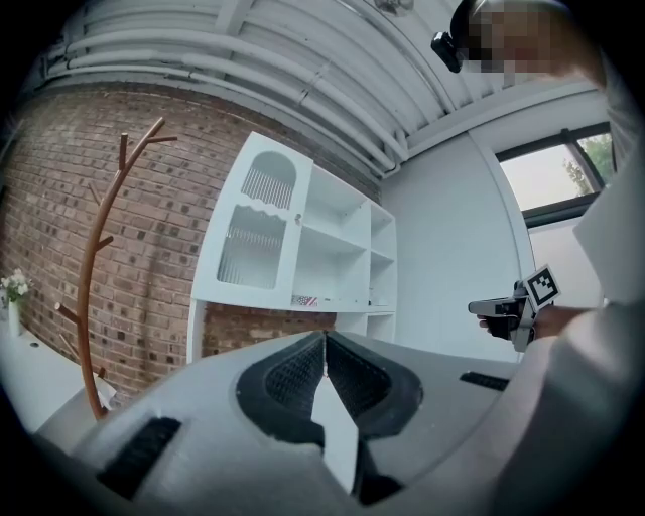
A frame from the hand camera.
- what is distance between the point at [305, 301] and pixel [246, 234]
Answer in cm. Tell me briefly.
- About 35.0 cm apart.
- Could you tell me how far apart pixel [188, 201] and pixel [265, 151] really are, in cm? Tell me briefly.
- I get 46.4 cm.
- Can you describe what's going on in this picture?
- A wide, round-edged view shows a room with a brick wall, a white cabinet and a wooden coat stand, with pipes running along a white ceiling. A person with a blurred face, wearing something dark on their head, stands at the right and holds a device with a black-and-white marker on it. Dark gripper jaws sit at the bottom of the view.
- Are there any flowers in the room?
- Yes, there are white flowers in a vase at the far left.
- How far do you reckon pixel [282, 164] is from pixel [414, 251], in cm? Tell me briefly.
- About 116.3 cm.
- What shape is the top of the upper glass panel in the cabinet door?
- It is a rounded arch.
